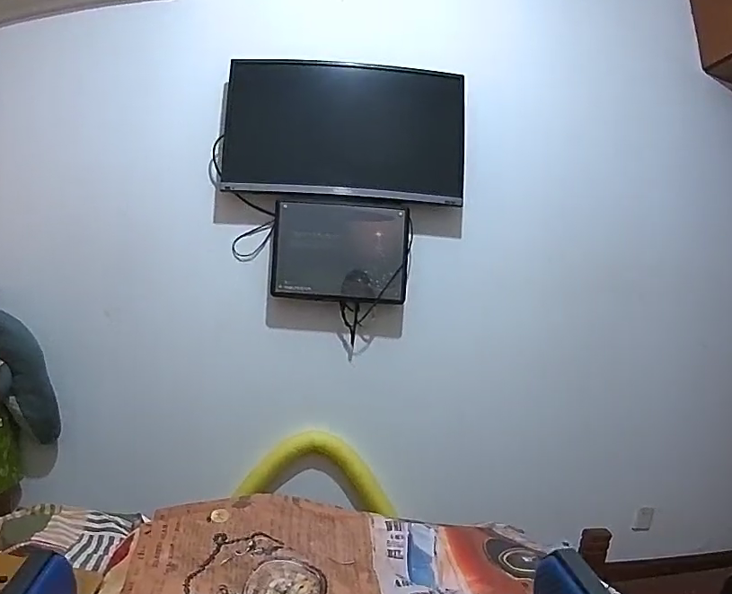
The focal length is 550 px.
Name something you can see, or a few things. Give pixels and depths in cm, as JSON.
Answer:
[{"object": "TV", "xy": [344, 124], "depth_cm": 162.1}, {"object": "yellow foam tube", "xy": [319, 445], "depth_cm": 164.7}]

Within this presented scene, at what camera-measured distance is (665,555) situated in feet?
5.986

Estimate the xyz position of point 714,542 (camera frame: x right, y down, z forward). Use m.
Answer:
(1.538, 0.949, 1.852)

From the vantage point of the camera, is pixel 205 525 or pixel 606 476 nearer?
pixel 205 525

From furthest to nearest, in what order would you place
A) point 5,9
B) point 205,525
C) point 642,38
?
1. point 642,38
2. point 5,9
3. point 205,525

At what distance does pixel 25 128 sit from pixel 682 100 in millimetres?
2407

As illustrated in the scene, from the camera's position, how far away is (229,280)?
165.9 centimetres

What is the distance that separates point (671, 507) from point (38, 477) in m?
2.371

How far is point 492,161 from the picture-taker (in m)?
1.743

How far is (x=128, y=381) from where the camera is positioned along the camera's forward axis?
5.311 ft

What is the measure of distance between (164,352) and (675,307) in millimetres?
1785

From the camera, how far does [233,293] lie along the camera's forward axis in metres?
1.660

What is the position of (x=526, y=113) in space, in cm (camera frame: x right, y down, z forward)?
(54.8, -63.7, 175.8)

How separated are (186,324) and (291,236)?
425 mm

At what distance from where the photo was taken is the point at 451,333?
1.723 metres

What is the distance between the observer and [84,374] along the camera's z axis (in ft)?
5.255

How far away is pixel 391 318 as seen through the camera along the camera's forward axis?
1704 millimetres

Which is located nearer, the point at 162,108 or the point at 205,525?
the point at 205,525
